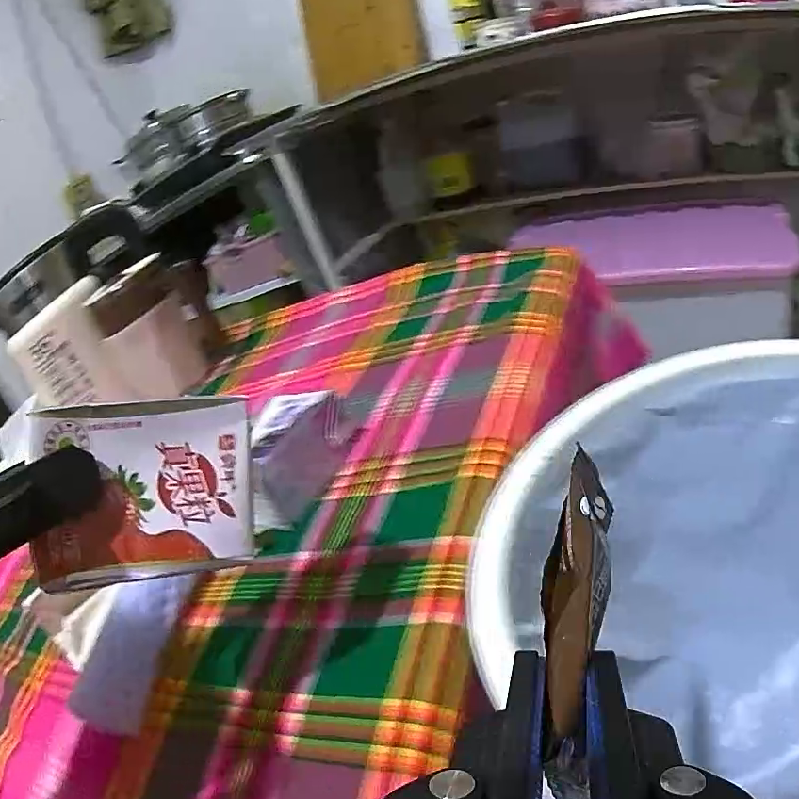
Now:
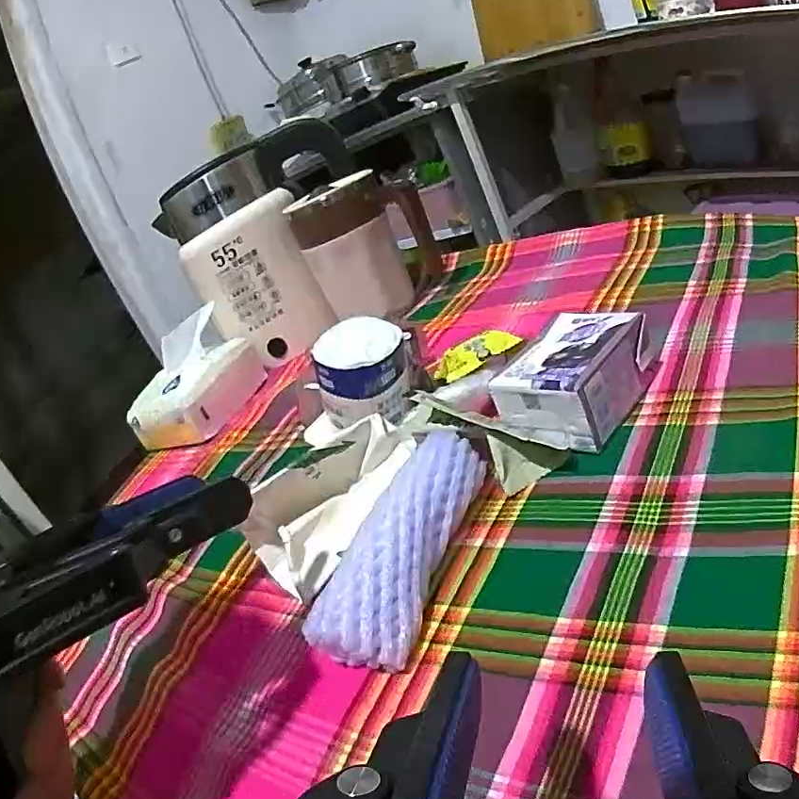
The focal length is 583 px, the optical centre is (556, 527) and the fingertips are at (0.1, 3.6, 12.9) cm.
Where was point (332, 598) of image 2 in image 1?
[86, 681]
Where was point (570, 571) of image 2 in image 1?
[251, 646]
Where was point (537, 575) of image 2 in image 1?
[230, 650]
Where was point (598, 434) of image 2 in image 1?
[288, 514]
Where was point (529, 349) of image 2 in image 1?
[249, 434]
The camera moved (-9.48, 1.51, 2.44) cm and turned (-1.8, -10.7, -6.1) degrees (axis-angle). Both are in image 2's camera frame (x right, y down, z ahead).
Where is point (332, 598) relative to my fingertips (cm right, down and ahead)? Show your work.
Same point in image 1: (86, 681)
Lens distortion: too large to triangulate
Depth by eye ≈ 20.4 cm
Right of the camera ≈ -8.3 cm
Down from the camera ≈ 2.7 cm
Offset = (right, down, depth) − fingertips = (-8.3, 2.7, 20.4) − (0.1, 3.6, 12.9) = (-8.4, -0.9, 7.5) cm
Between the fingers? no
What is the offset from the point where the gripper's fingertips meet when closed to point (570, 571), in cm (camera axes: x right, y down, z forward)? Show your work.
Same point in image 1: (251, 646)
Lens distortion: too large to triangulate
Depth by eye ≈ 21.4 cm
Right of the camera = (x − centre x) × depth / focal length = (570 − 556) × 21.4 / 583 = 0.5 cm
Down from the camera = (y − centre y) × depth / focal length = (571 − 527) × 21.4 / 583 = 1.6 cm
Offset = (right, down, depth) − fingertips = (0.5, 1.6, 21.4) − (0.1, 3.6, 12.9) = (0.4, -2.0, 8.5) cm
Between the fingers? no
